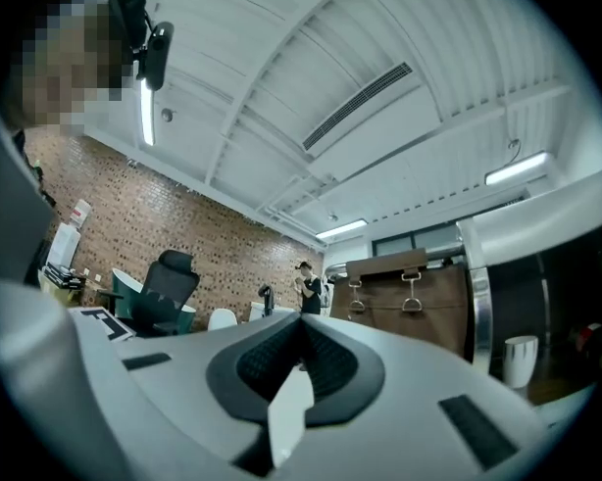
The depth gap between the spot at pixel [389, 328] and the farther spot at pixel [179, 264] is 0.88 m.
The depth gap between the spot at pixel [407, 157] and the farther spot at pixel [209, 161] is 0.55 m.
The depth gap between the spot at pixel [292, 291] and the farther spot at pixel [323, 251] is 0.80 m.
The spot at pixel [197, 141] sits 1.83 m from the camera.
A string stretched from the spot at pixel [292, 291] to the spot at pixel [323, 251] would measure 1.45 m.
